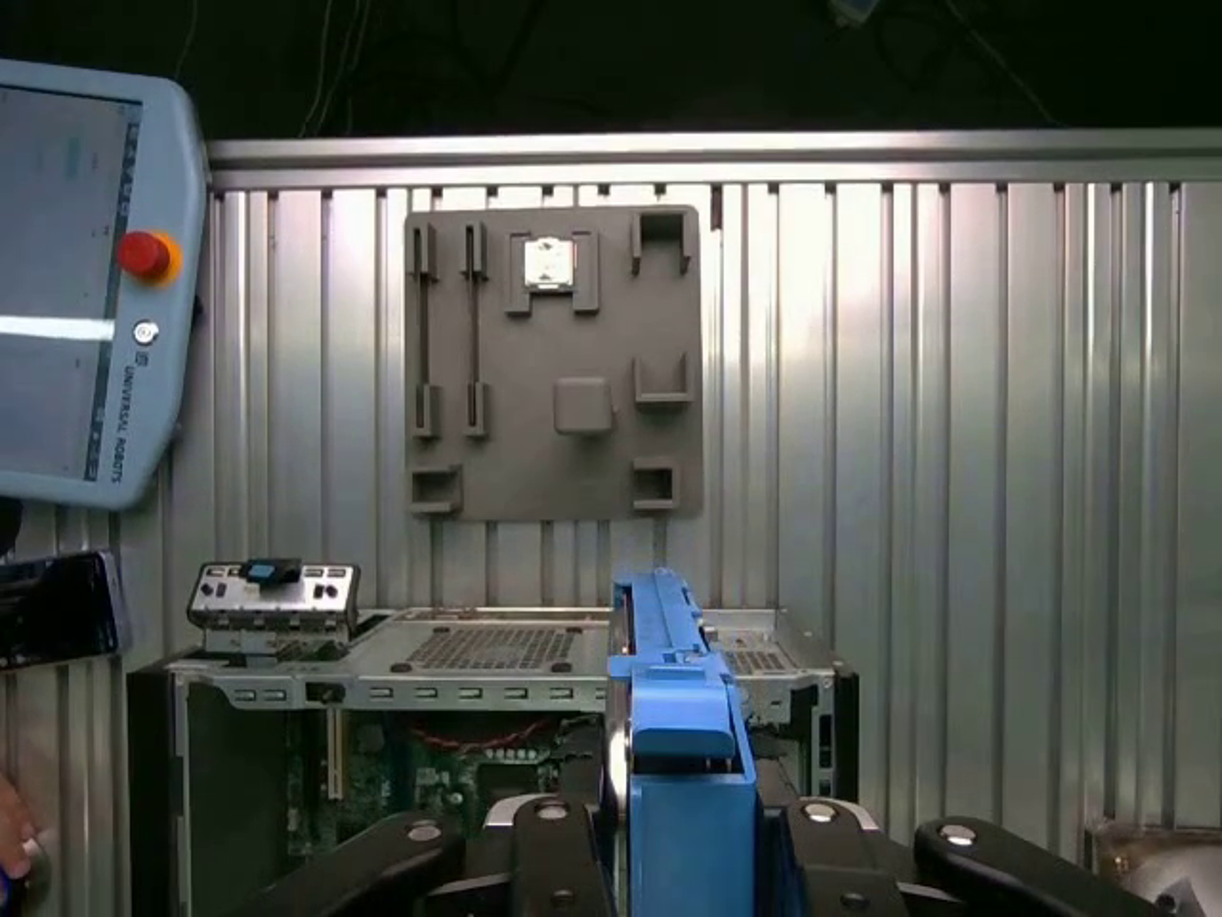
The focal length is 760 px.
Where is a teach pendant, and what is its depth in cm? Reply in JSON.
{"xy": [88, 287], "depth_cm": 51.1}
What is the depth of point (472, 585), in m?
0.54
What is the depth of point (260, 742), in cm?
48.7
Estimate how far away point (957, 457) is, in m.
0.53
